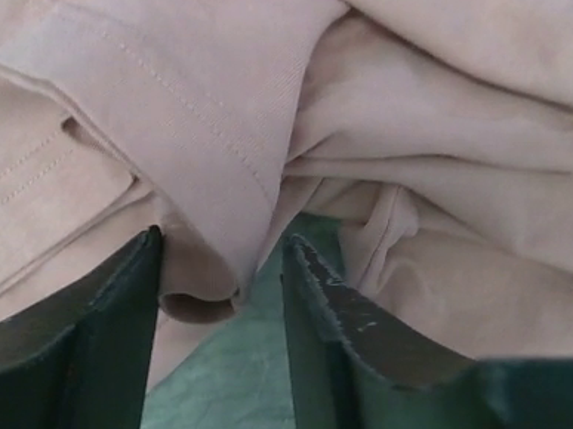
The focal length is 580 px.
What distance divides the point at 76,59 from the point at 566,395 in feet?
0.409

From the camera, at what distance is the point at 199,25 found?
0.486 feet

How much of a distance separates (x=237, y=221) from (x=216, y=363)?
7.8cm

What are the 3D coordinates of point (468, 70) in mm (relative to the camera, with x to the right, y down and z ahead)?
(55, -44, 179)

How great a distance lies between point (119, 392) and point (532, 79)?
0.484 ft

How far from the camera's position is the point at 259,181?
0.141 metres

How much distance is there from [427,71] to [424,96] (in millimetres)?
12

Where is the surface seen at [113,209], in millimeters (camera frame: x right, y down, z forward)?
(-54, -2, 176)

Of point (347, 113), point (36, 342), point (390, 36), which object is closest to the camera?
point (36, 342)

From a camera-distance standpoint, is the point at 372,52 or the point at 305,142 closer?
the point at 305,142

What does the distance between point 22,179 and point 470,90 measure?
5.57 inches

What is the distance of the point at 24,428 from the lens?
5.9 centimetres

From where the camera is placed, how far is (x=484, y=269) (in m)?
0.209

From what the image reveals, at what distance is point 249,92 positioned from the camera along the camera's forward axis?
0.478 feet

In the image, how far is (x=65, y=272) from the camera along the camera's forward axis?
18.3 centimetres

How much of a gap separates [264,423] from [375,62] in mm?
126

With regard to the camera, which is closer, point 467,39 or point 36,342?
point 36,342

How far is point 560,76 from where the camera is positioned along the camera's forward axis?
6.98 inches

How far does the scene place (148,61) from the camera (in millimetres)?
136

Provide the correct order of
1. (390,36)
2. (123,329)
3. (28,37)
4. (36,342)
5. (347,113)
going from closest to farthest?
(36,342) → (123,329) → (28,37) → (347,113) → (390,36)

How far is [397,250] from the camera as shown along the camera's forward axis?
0.203m

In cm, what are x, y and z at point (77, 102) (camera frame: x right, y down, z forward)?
(-4.7, -2.5, 12.5)

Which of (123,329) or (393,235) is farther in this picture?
(393,235)
